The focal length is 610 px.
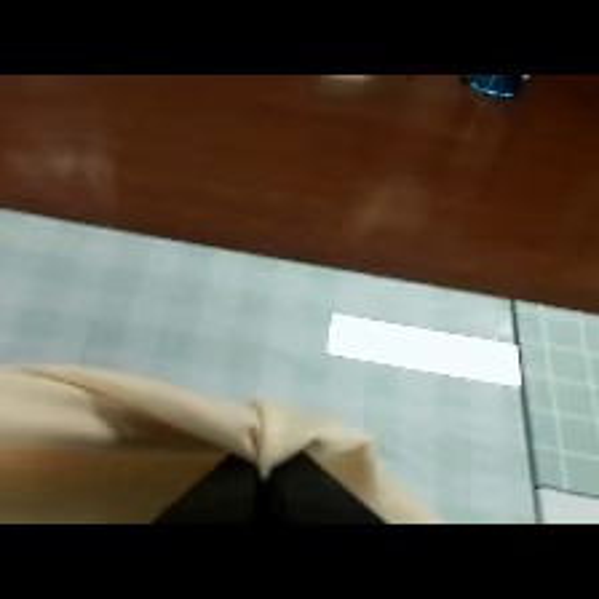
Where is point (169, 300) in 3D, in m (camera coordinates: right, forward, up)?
(-0.104, 0.704, 0.037)

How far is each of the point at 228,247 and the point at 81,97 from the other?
313 millimetres

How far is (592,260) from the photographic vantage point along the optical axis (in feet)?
2.604

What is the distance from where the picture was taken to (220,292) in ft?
2.367

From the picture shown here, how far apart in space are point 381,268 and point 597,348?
26.9cm

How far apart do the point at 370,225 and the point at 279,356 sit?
0.227 meters

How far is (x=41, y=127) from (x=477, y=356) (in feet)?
2.035

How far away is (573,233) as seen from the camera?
32.11 inches

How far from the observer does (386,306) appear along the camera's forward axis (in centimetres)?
73.3

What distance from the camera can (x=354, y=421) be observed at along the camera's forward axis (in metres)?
0.648

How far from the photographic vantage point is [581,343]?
727 millimetres

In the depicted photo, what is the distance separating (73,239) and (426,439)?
466 mm

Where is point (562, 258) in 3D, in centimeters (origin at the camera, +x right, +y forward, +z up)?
(39.0, 79.1, 9.6)

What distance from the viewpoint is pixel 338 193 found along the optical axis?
803mm

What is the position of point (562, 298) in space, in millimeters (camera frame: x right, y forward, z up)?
(373, 758, 43)

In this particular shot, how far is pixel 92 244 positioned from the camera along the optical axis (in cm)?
73.4

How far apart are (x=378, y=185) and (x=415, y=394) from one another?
302 mm

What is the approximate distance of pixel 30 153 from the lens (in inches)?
30.59
